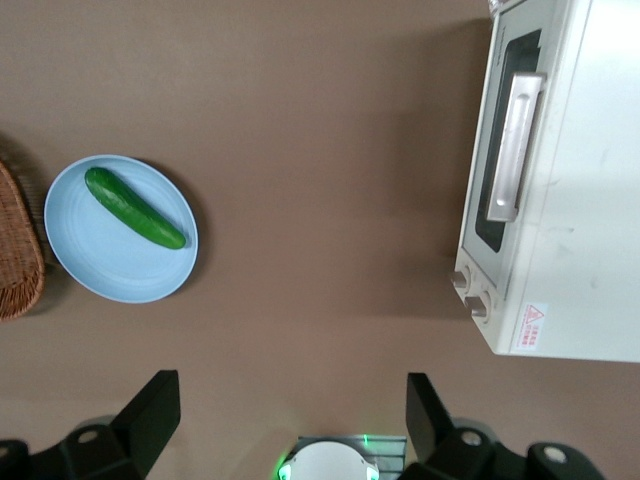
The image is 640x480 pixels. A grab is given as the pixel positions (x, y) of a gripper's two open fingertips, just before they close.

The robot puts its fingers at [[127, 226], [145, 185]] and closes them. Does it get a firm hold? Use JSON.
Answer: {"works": true}

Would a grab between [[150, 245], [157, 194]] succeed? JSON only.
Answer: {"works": true}

